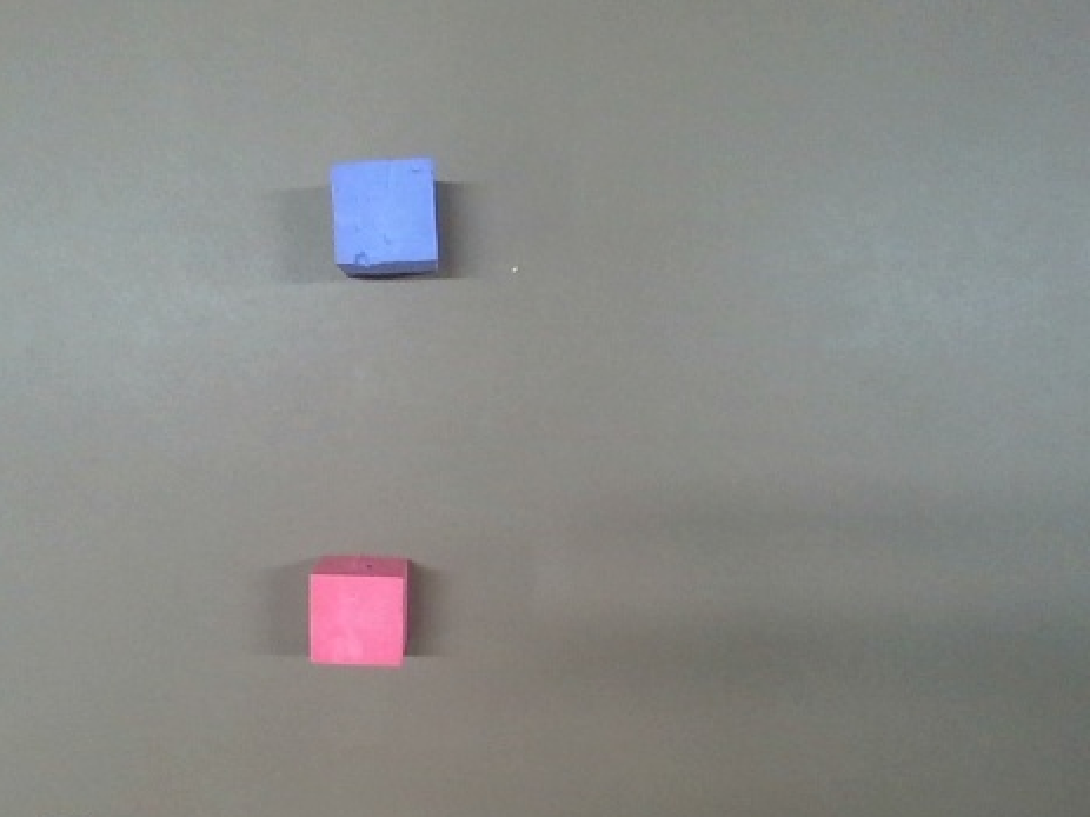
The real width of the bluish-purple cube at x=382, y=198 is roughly 59 millimetres.
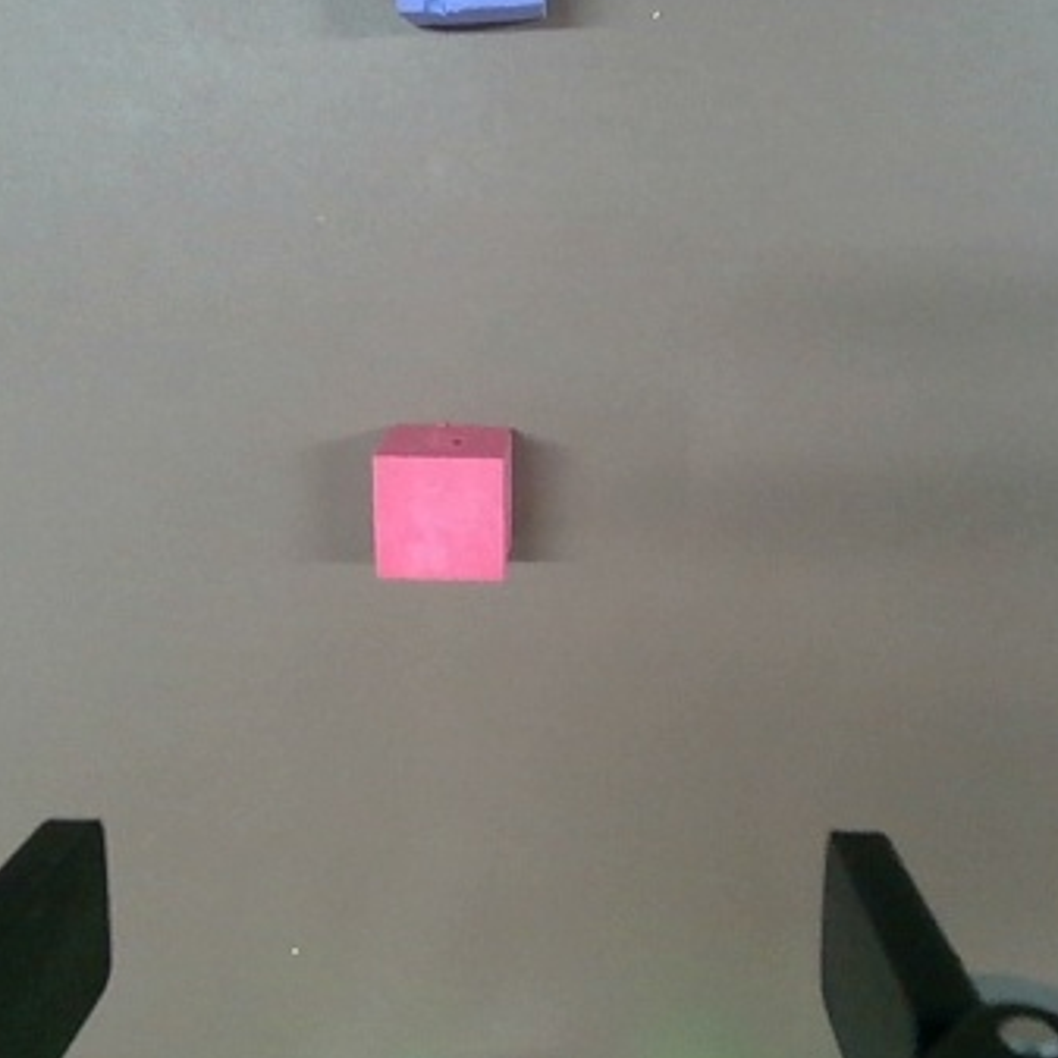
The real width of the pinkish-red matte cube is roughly 62 millimetres.
